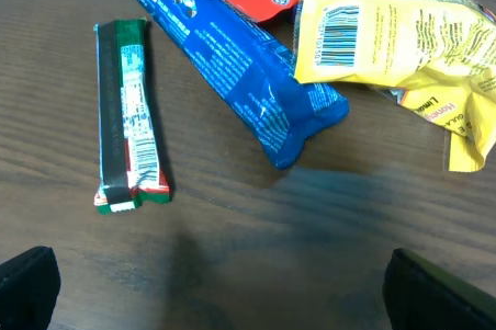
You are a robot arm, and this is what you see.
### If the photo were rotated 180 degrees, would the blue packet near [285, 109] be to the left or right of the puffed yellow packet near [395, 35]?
right

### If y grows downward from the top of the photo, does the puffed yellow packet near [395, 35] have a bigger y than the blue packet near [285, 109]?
no

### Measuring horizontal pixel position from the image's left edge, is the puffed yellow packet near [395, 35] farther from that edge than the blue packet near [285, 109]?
yes

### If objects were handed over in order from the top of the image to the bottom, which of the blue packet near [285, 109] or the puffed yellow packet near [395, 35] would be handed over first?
the puffed yellow packet

